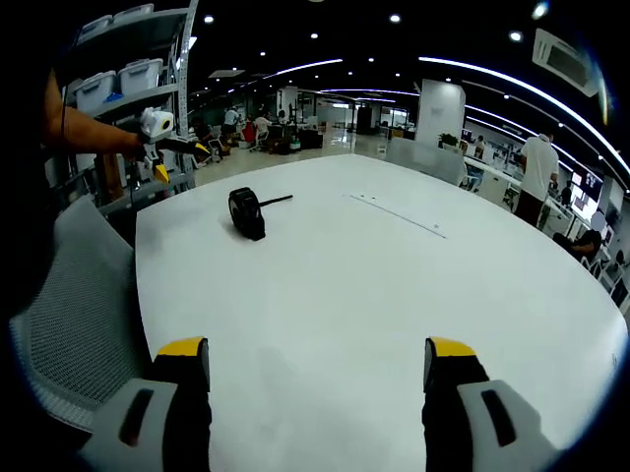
Question: When you look at this photo, can you tell me which of the two, the point at (347,147) or the tape measure near (247,210), is positioned farther away from the camera that took it?
Answer: point at (347,147)

Question: Of the point at (434,96) and the point at (453,275), which sits deeper in the scene?
Answer: point at (434,96)

Question: What distance separates the point at (288,176) from the camera? Measure in mm. Number only.
Answer: 742

Question: distance from camera to the point at (185,278)? Measure in mm. Number only.
Answer: 290

Question: The point at (322,131) from the tape measure near (247,210), distance? Measure in mm. Number only.
Answer: 5982

Question: which one is more distant the point at (178,264) or the point at (322,131)
Answer: point at (322,131)

Question: Straight-line distance, the point at (288,176) to the point at (434,96)? Measure in mm. Number only.
Answer: 6249

